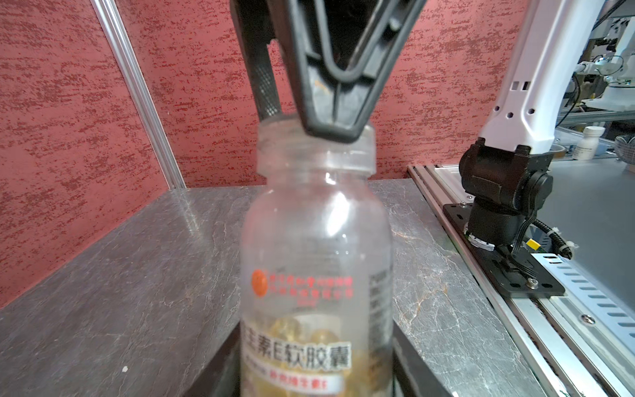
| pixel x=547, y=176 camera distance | 25.9 cm. |
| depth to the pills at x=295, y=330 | 5.4 cm. |
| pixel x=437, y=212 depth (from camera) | 44.5 cm. |
